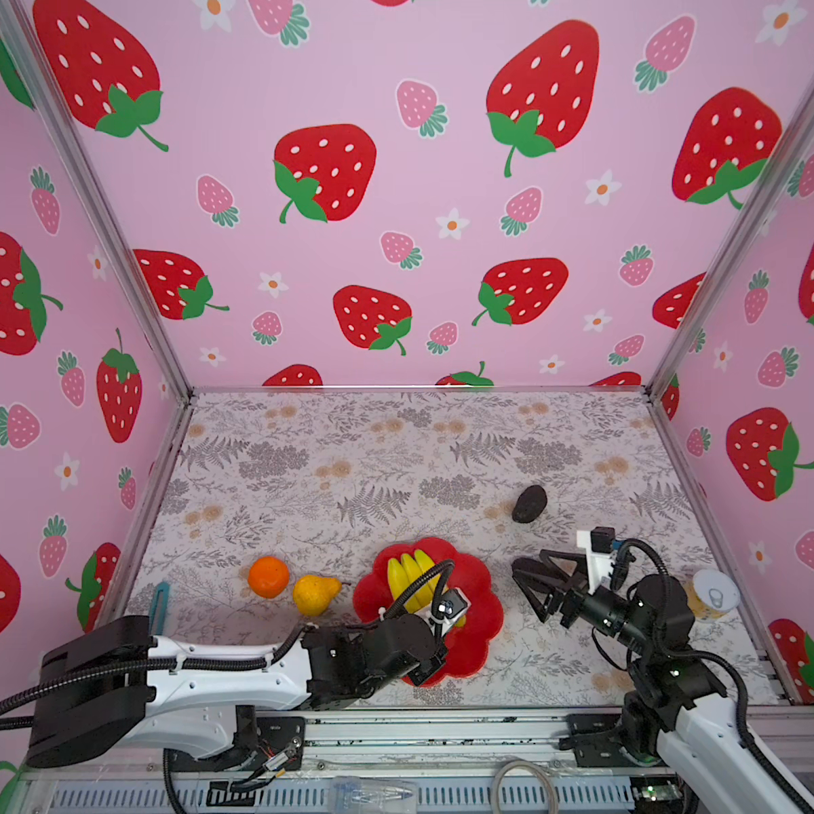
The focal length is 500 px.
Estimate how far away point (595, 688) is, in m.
0.810
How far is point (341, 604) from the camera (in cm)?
89.8
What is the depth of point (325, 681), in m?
0.558
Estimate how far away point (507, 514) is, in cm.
101.6
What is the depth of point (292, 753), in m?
0.737
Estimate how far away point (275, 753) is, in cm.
73.7
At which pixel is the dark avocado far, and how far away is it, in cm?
(530, 502), 99.5 cm
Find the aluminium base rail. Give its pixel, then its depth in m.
(304, 760), 0.743 m
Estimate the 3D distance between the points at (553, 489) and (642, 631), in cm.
43.5
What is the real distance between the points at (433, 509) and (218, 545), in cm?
43.5
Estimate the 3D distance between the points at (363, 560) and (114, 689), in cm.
55.8
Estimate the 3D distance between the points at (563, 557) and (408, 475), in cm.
38.8
